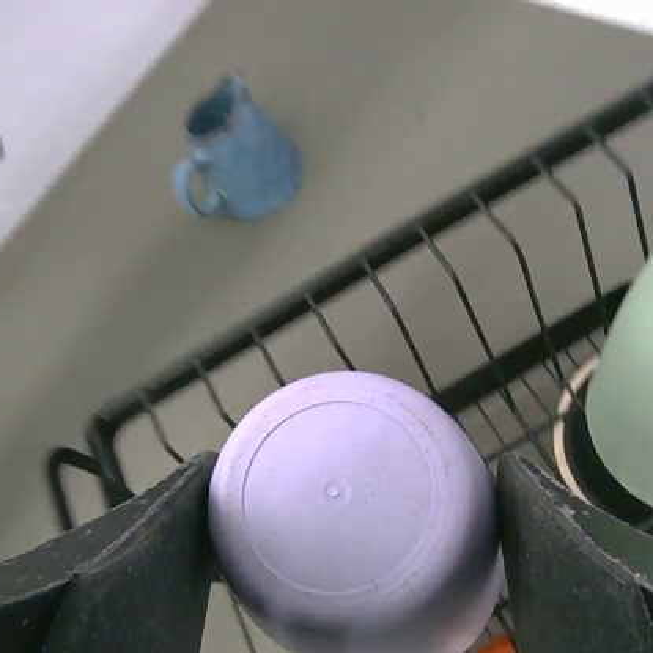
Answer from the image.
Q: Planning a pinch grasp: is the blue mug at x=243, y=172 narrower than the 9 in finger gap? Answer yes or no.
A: yes
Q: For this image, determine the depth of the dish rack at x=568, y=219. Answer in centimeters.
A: 47.9 cm
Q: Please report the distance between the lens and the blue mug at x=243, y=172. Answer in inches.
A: 20.3 in
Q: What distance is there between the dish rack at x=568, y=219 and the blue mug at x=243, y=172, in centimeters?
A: 26.9 cm
